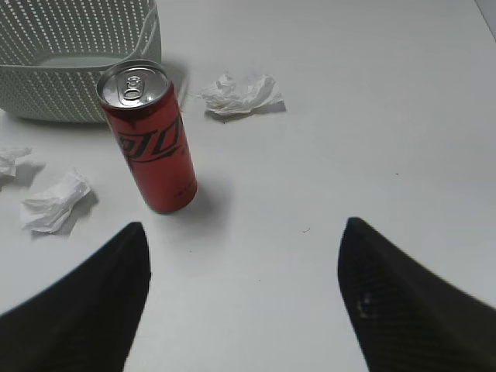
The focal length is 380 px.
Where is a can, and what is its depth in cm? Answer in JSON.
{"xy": [136, 94], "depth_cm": 28.0}
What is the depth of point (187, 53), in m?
0.547
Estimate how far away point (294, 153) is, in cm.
42.8
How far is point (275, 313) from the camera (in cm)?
32.2
